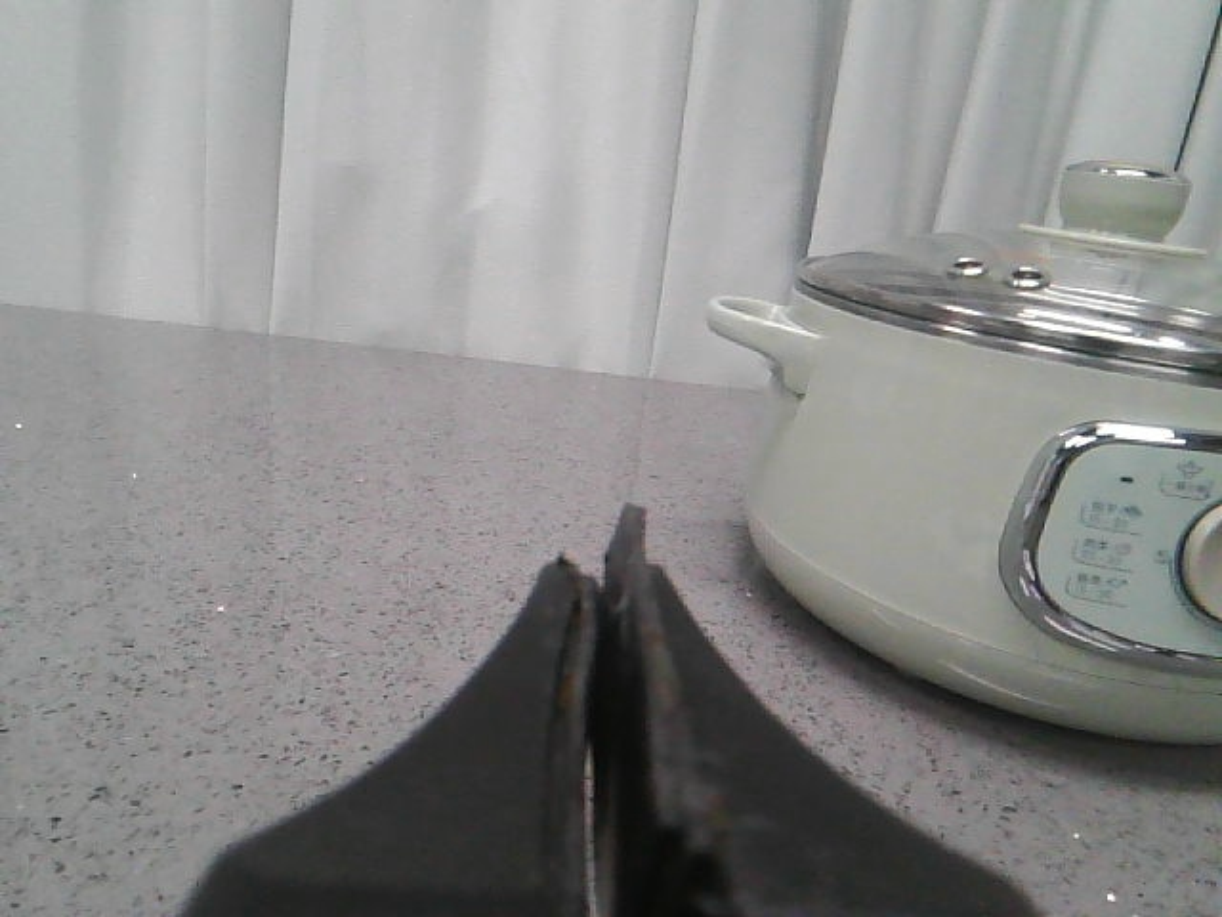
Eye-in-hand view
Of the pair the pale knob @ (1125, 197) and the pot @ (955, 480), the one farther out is the pale knob.
